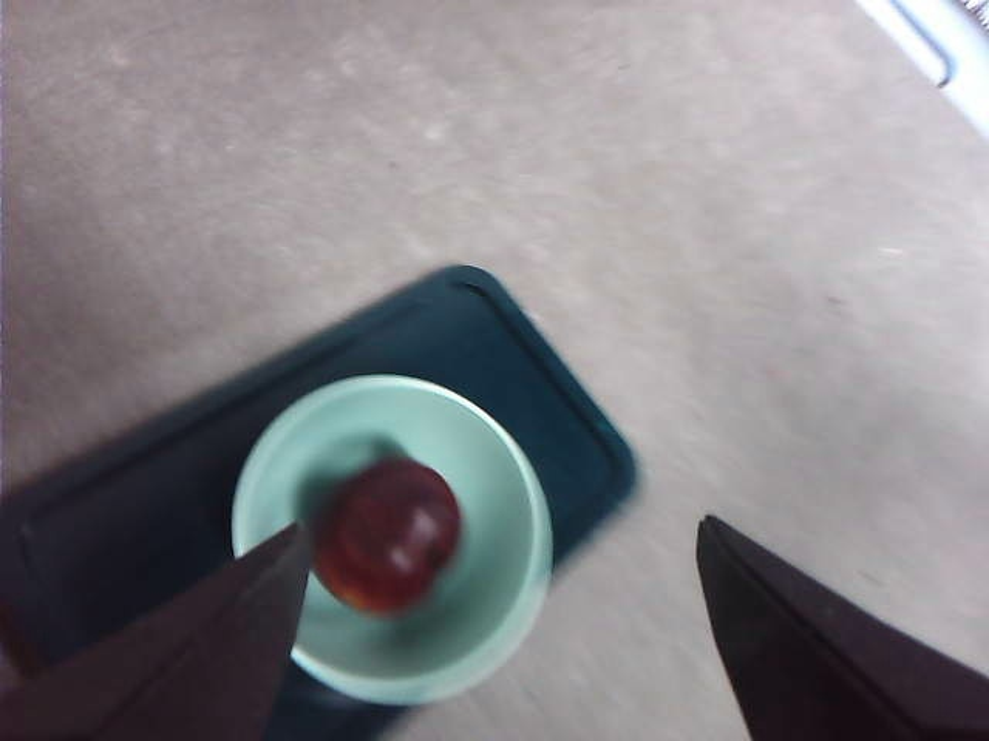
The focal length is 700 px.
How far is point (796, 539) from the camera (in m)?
0.413
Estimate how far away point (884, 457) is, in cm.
46.7
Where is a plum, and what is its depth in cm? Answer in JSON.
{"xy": [388, 533], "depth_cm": 28.6}
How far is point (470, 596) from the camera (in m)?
0.307
